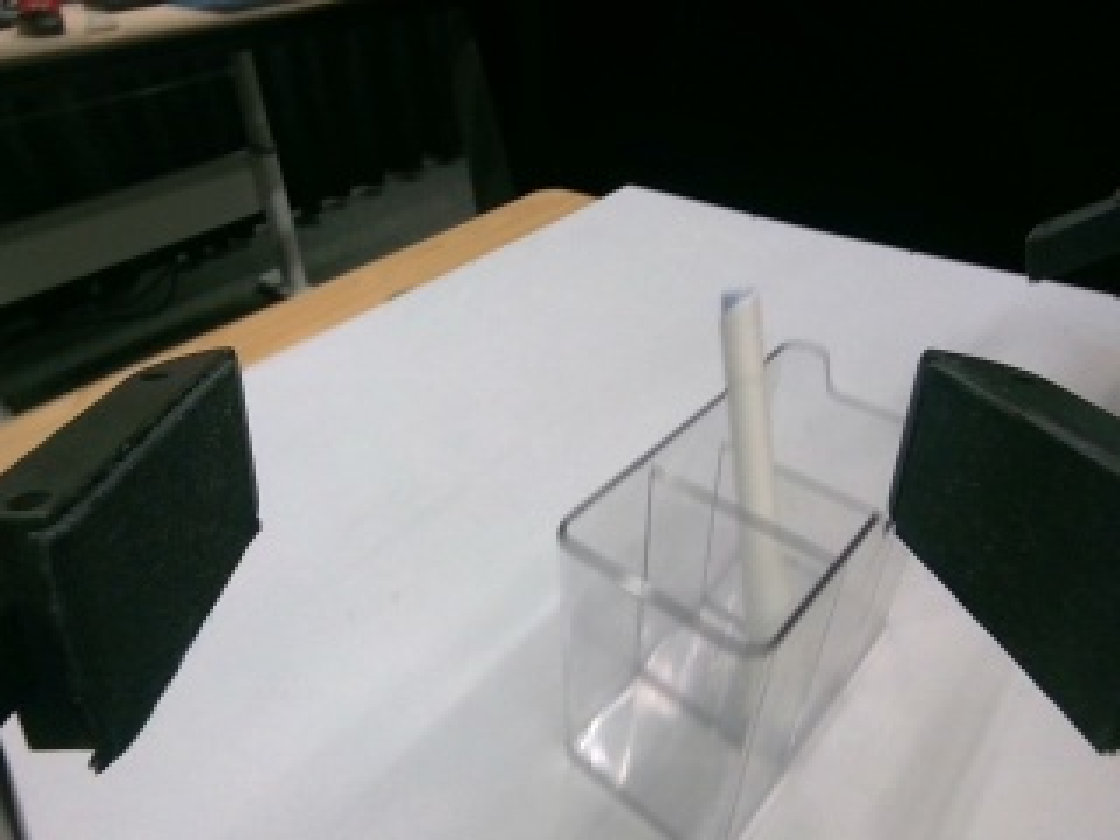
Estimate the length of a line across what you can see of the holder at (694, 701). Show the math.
Actual size ~ 15.2 cm
Opposite edges: (589, 767), (846, 400)
Apparent size = sqrt((846 - 589)**2 + (767 - 400)**2) = 448 px
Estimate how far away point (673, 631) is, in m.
0.180
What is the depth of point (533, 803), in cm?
24.6
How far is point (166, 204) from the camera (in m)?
1.723
